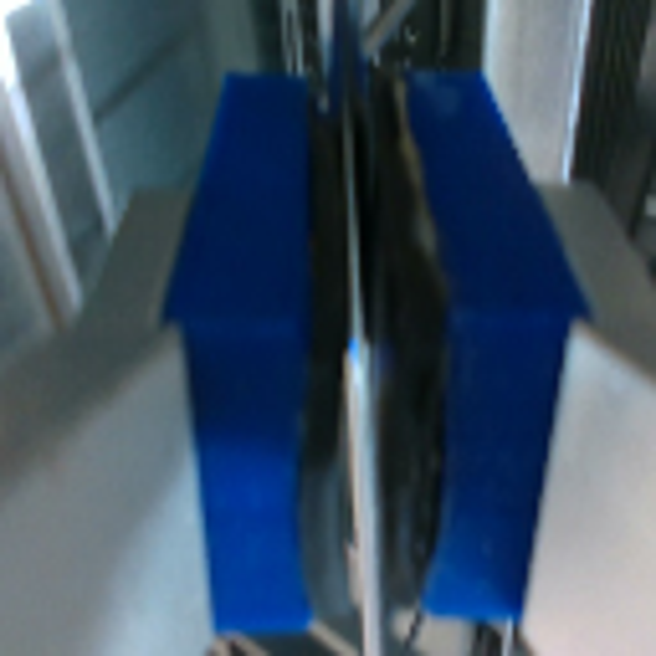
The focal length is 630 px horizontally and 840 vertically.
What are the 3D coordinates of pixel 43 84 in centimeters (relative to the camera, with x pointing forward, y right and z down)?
(86.0, -38.4, -24.4)

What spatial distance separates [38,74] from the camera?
2.810 ft

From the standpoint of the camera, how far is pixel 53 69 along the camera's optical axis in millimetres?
863

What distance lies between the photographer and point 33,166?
861 millimetres

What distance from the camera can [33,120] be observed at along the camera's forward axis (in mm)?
861

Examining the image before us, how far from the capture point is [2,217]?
0.878 metres

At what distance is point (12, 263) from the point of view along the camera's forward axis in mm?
907

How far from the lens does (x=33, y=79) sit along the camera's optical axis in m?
0.855

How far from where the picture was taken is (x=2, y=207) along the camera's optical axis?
0.873 meters

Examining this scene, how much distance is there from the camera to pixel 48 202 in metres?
0.879
